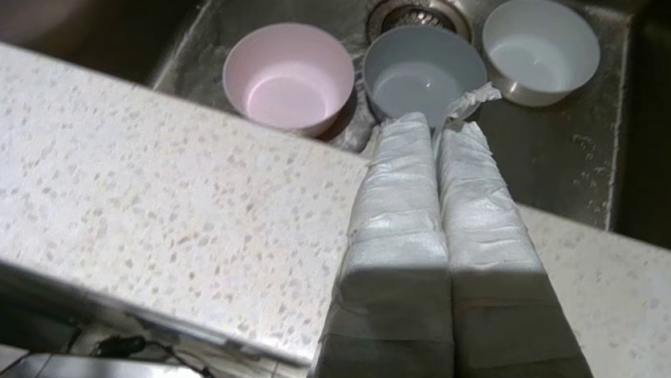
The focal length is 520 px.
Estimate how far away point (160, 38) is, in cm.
52.0
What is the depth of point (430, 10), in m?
0.59
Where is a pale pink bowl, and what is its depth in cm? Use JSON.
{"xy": [287, 76], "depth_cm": 53.0}
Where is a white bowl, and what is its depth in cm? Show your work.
Position in the image: (541, 51)
Opposite edges: (507, 1), (569, 94)
Span in the image = √((569 - 507)² + (94 - 1)²) = 112 px
Real span ≈ 11.7 cm
Depth = focal length × real span / span in the image = 520 × 11.7 / 112 = 54.3 cm
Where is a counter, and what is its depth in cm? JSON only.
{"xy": [104, 178], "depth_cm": 24.0}
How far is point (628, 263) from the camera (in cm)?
23.6
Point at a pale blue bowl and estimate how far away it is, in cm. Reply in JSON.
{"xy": [423, 72], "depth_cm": 54.2}
